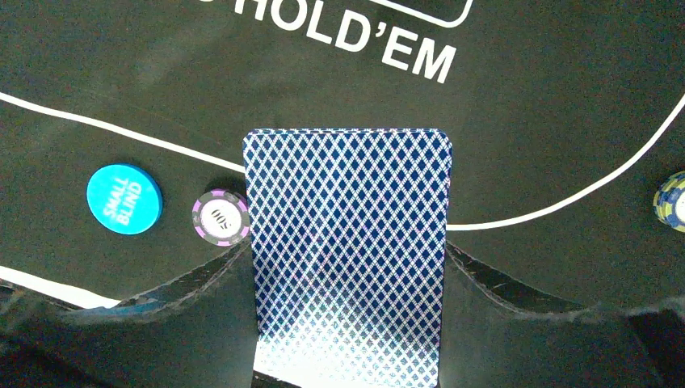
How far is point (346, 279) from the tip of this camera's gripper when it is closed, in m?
0.038

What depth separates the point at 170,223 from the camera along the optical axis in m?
0.248

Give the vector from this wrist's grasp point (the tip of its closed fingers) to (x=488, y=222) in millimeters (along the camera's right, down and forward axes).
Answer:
(101, 2, 94)

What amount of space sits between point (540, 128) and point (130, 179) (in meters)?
0.276

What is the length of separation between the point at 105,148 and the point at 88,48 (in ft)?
0.206

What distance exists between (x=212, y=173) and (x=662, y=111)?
0.978 ft

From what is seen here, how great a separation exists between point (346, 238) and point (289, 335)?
0.042 metres

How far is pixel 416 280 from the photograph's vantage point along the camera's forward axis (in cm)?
11.0

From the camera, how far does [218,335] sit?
8.8 cm

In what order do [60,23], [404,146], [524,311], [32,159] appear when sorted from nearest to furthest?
1. [524,311]
2. [404,146]
3. [60,23]
4. [32,159]

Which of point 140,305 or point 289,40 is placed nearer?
point 140,305

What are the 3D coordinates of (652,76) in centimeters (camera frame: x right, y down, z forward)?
(19.2, -7.4, 21.6)

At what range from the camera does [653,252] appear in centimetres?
24.8

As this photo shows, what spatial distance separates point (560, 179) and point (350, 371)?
0.647ft

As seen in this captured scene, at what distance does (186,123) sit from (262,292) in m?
0.156

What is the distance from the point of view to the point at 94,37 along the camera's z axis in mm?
215

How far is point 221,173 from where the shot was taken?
238 millimetres

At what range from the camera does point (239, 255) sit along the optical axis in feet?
0.362

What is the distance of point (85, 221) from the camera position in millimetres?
249

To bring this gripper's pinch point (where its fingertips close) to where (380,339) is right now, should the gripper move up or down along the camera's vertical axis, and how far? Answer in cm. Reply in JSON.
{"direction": "down", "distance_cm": 3.1}

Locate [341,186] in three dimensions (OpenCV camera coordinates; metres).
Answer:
(-0.001, -0.003, 0.108)

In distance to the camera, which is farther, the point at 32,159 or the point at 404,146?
the point at 32,159

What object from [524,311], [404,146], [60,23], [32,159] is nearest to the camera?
[524,311]

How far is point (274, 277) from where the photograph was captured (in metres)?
0.117

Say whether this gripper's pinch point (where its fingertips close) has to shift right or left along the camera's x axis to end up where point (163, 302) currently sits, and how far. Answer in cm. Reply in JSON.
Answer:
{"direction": "left", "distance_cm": 3.8}

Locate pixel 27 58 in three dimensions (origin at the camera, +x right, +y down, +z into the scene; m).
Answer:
(-0.203, -0.086, 0.219)

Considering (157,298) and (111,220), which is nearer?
(157,298)
